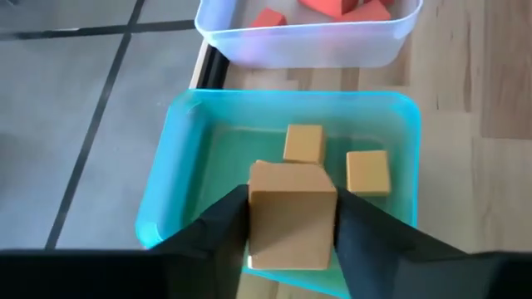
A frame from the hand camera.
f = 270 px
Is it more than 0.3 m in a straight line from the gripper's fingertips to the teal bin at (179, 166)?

No.

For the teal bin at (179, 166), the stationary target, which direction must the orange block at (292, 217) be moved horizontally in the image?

left

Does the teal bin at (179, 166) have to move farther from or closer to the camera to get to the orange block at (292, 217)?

closer

